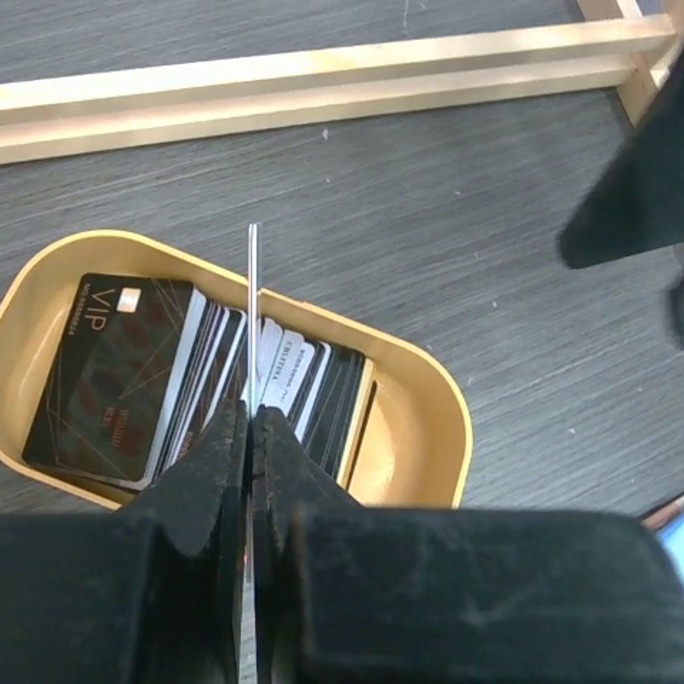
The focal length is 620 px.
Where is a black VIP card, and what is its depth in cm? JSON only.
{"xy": [100, 421], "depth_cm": 24.3}
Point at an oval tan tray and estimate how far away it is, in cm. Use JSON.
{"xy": [411, 459], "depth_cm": 27.2}
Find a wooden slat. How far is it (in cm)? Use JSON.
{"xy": [158, 86], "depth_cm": 26.9}
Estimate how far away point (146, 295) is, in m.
0.26
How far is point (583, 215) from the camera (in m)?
0.21
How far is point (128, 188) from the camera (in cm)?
30.2
